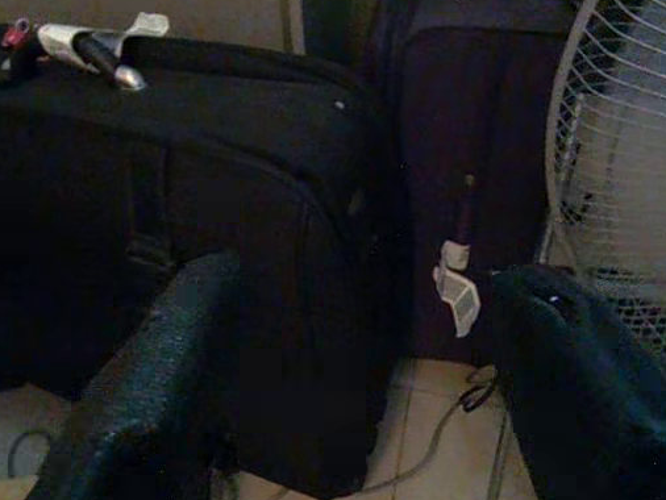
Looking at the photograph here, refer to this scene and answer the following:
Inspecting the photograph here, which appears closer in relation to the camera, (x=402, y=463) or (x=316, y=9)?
(x=316, y=9)

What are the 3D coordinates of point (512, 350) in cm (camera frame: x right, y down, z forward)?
(3.0, 1.7, 9.1)

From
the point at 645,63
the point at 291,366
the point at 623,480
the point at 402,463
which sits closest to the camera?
the point at 623,480

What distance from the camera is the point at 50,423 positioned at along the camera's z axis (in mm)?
882

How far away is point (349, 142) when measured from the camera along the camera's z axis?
1.677 ft

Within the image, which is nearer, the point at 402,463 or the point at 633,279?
the point at 633,279

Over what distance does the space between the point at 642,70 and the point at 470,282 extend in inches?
17.88

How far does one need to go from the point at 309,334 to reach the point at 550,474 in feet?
1.535

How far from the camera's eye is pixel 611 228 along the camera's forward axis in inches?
14.76

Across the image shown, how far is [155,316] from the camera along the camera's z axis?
2.95 inches

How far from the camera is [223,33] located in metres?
0.657

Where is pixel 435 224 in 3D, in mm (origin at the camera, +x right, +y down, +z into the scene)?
(136, -35, 720)

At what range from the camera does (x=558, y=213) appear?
0.387 meters

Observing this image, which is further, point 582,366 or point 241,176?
point 241,176

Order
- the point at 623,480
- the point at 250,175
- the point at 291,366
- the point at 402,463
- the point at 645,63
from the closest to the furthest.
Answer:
1. the point at 623,480
2. the point at 645,63
3. the point at 250,175
4. the point at 291,366
5. the point at 402,463

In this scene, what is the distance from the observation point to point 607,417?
65mm

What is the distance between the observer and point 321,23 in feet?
2.215

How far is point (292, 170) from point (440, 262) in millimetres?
369

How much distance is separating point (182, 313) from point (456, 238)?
67.0cm

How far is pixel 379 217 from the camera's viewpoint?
59.4cm

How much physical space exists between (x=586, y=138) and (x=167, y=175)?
33.5 centimetres

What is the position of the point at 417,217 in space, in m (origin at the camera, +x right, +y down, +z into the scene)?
(0.113, -0.043, 0.719)

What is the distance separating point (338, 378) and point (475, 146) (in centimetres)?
30.7
